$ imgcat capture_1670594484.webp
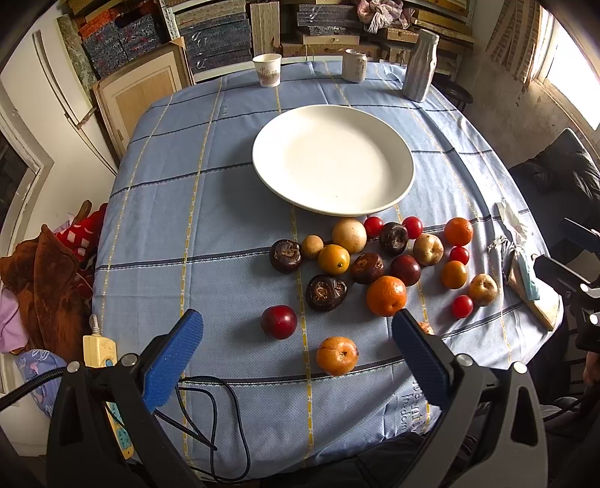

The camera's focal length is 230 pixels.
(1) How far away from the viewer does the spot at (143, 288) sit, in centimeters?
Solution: 27.9
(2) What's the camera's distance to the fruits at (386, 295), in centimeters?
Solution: 22.7
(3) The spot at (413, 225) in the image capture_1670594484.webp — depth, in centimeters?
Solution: 27.8
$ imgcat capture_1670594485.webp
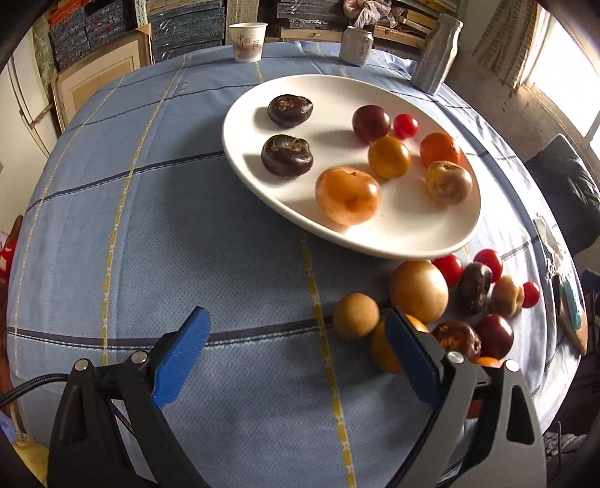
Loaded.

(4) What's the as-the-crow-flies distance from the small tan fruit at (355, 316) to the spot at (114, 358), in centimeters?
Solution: 16.6
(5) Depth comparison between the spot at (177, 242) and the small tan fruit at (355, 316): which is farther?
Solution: spot at (177, 242)
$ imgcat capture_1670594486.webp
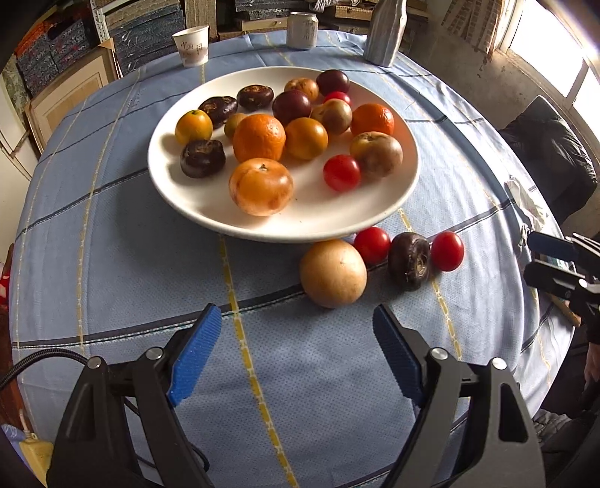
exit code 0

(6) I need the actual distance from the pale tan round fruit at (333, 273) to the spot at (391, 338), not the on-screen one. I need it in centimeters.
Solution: 5.6
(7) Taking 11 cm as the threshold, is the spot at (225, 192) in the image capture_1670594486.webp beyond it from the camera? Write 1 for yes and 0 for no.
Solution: 1
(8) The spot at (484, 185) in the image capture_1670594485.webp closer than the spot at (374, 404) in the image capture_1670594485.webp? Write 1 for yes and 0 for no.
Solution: 0
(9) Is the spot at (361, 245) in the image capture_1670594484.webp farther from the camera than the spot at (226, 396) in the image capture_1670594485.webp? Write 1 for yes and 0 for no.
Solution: 1
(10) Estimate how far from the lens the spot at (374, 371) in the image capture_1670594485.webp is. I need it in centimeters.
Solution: 12.7
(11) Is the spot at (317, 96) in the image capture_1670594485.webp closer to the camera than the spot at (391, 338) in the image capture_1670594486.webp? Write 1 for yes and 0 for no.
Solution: 0
